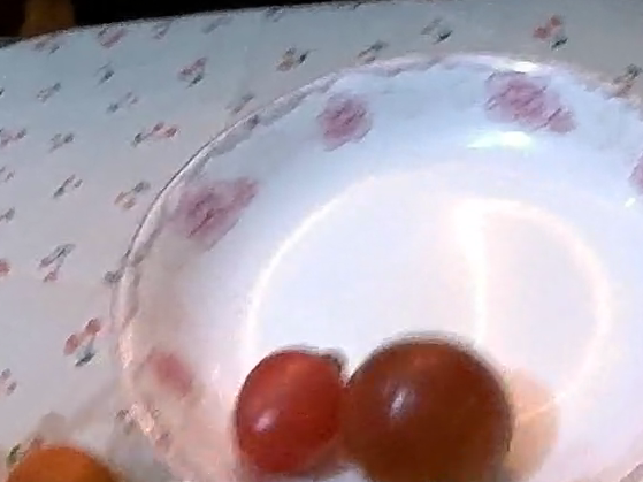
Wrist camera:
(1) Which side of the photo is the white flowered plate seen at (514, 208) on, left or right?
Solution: Right
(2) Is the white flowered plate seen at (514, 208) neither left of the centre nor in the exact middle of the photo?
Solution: Yes
